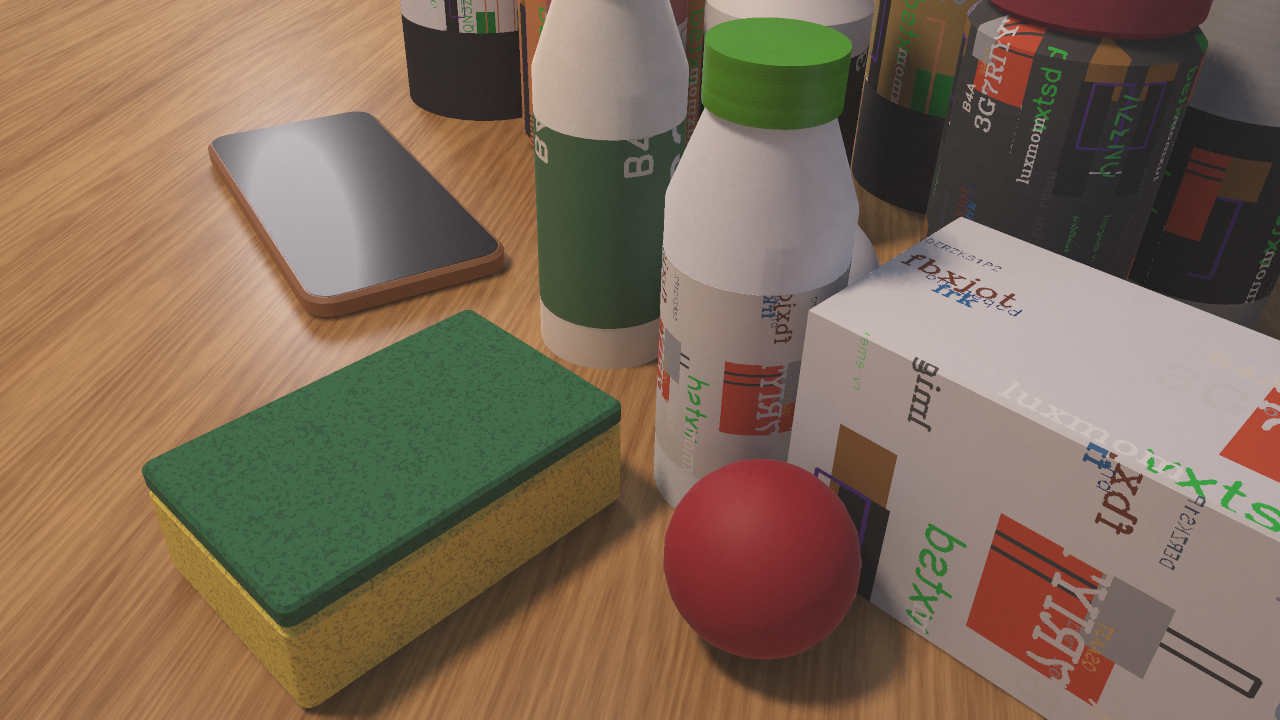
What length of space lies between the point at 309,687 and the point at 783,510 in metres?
0.103

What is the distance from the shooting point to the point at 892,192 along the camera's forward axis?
410mm

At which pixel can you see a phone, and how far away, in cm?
[352,213], 37.8 cm

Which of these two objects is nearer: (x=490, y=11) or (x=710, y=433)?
(x=710, y=433)

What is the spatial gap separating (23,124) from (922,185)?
386 mm

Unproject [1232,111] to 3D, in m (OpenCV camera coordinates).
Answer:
(0.170, -0.071, 0.297)

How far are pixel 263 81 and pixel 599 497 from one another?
343 millimetres

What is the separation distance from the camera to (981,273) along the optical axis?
9.14 inches

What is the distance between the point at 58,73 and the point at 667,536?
442 mm

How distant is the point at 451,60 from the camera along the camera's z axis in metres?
0.456

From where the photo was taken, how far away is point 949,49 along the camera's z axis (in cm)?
37.0

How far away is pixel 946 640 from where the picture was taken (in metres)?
0.231

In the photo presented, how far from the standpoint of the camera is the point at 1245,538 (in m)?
0.171

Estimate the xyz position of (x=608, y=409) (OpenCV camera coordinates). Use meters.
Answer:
(-0.008, 0.012, 0.250)

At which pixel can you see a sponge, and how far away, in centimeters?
[384,496], 22.3 centimeters

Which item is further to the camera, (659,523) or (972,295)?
(659,523)

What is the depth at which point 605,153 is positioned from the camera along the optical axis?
10.87 inches

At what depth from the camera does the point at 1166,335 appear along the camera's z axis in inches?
8.41

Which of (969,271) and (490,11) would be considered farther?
(490,11)
